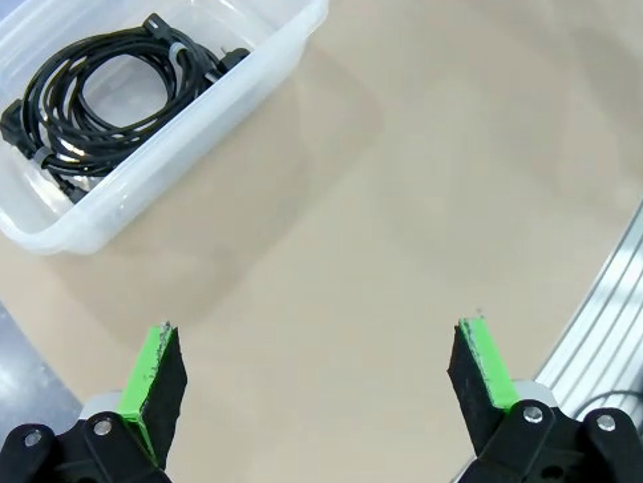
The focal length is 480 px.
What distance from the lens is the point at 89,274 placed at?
1.318 ft

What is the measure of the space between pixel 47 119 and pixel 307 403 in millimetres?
351

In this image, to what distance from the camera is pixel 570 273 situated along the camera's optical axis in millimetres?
452

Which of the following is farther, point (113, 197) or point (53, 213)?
point (53, 213)

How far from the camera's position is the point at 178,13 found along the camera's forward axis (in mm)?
469

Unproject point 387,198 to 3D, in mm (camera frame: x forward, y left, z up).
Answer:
(449, -62, 40)

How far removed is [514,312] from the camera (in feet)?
1.430

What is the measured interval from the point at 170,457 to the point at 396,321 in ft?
0.762

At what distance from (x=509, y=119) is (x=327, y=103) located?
0.201 m

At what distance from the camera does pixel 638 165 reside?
1.638 ft

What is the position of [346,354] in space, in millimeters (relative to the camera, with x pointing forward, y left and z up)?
(410, -21, -98)

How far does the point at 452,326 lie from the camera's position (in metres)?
0.426

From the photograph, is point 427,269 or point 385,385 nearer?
point 385,385

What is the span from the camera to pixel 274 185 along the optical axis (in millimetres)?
441

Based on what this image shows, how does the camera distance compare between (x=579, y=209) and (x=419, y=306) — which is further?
(x=579, y=209)

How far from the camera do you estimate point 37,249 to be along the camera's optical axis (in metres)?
0.296

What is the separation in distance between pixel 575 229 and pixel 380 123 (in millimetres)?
237

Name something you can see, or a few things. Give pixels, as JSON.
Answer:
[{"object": "coiled cable", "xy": [108, 93]}]
